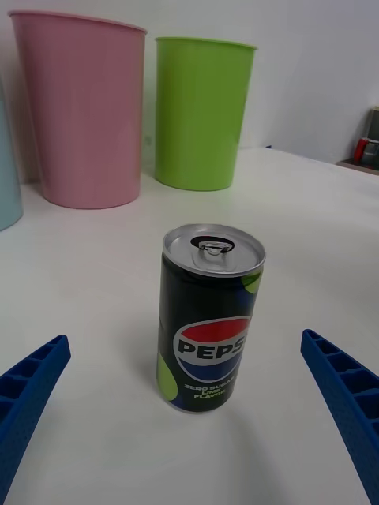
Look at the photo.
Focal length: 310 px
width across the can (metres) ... 0.049
